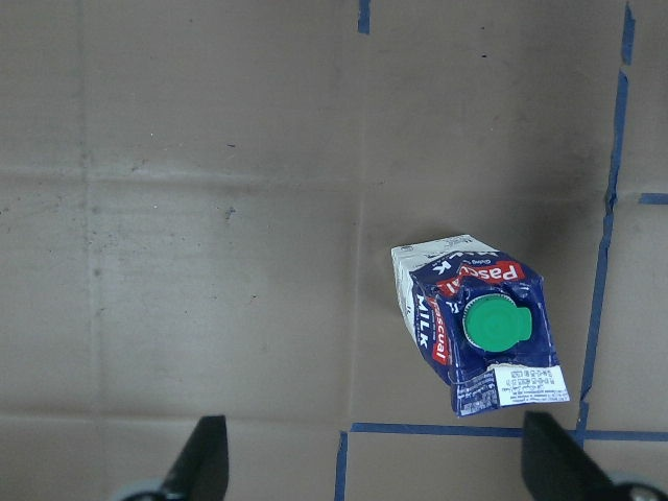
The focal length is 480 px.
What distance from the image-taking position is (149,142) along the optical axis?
1.450 ft

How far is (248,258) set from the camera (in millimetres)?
458

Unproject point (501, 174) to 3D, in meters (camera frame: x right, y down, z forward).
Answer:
(0.153, -0.071, 0.447)

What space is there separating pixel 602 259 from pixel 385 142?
0.235m

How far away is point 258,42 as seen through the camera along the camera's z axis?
0.429 meters

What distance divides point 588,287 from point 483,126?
0.605 ft

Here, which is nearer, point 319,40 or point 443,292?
point 443,292

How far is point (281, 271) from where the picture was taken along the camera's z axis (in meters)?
0.461

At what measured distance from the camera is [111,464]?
1.604 feet

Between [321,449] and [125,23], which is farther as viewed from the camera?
[321,449]

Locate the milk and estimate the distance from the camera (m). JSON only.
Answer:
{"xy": [476, 325], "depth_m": 0.272}

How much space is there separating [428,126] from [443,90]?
3.4 cm

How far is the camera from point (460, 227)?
455 mm

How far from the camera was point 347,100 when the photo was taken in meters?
0.437

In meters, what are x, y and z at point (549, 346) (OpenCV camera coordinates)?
(0.120, 0.053, 0.271)

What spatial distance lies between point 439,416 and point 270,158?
30.2 cm

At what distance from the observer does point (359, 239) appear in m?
0.456

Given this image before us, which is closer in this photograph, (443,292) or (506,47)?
(443,292)
